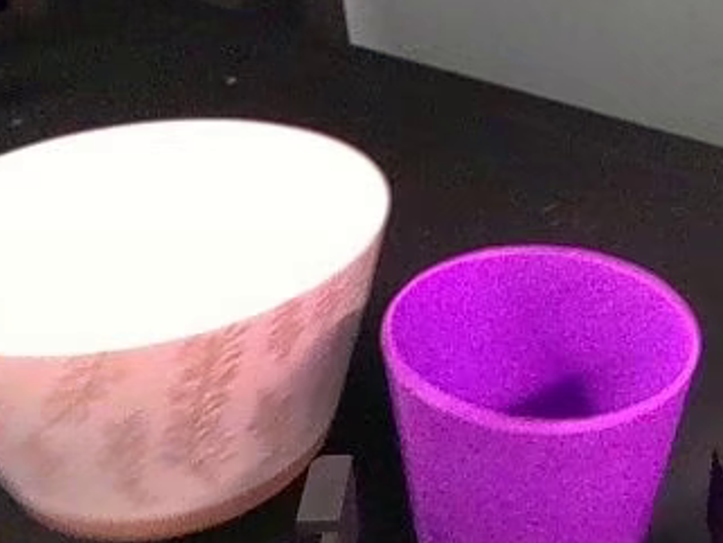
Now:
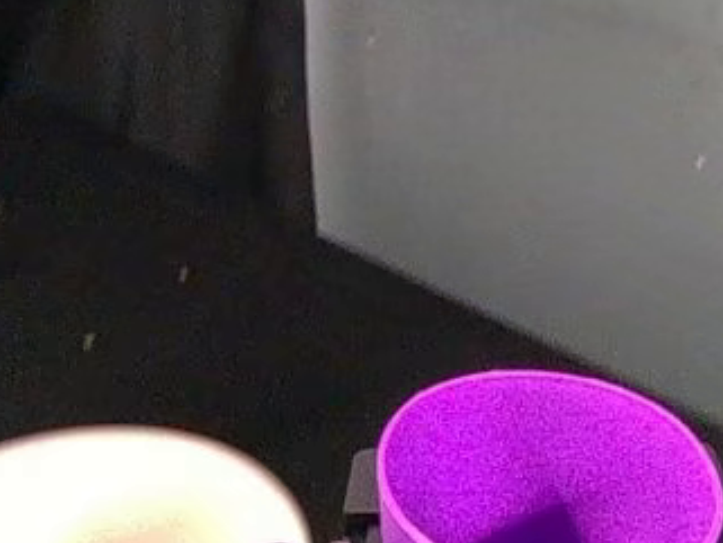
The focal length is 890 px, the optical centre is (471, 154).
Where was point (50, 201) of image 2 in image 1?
[93, 38]
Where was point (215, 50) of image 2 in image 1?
out of view
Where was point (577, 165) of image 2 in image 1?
out of view
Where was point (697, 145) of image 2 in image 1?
out of view
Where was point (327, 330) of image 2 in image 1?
[374, 114]
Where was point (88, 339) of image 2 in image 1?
hidden
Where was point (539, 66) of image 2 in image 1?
out of view
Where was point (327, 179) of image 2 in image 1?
[363, 38]
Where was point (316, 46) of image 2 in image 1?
out of view
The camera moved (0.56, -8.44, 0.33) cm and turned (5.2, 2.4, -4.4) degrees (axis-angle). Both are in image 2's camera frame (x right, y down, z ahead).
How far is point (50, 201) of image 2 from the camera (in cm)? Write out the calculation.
In image 1: (93, 38)
Lens distortion: small
Without the rotation = (93, 38) rotated by (-5.2, -2.4, 4.4) degrees = (59, 88)
Shift in y = 88 − 201 = -113 px
Pixels from centre = 88 − 154 = -66 px
Depth = (focal length × move down − pixels from centre × move ahead) / shift = (890 × (-8.44) − (-66) × 0.33) / (-113) = (-7511.6 − (-21.78)) / (-113) = -7489.82 / (-113) = 66.3 cm
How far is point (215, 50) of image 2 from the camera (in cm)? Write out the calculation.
In image 1: out of view, so can't triangulate
Depth ≈ 97.9 cm
